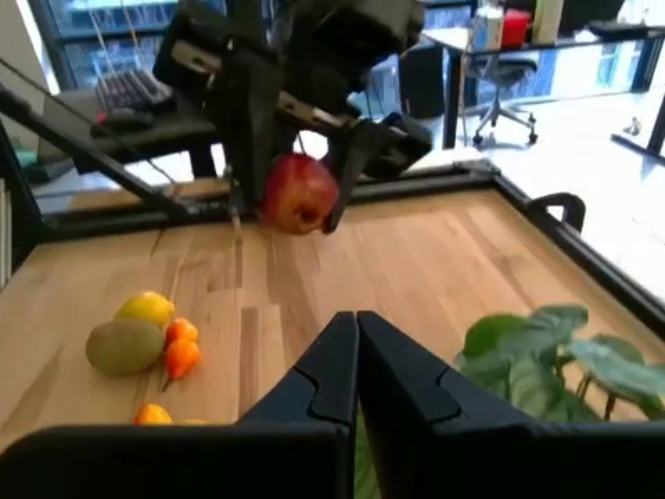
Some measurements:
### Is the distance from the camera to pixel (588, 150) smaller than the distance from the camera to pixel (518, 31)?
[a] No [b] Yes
a

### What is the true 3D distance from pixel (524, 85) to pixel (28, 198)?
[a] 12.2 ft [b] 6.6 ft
a

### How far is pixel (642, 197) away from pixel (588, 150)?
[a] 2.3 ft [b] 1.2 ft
a

